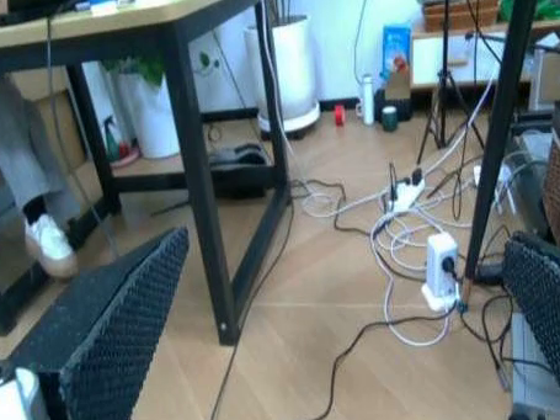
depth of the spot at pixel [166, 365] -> Its depth is about 1.191 m.
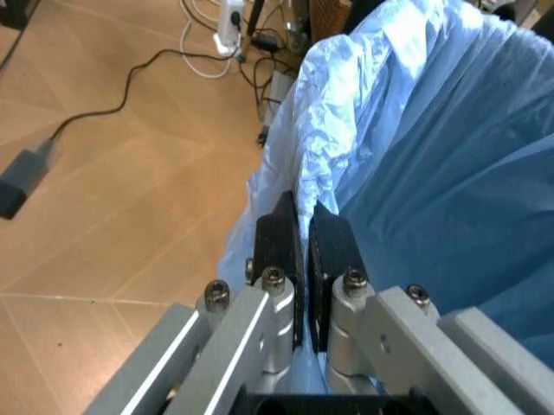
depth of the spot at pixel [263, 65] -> Its depth is about 1.134 m.
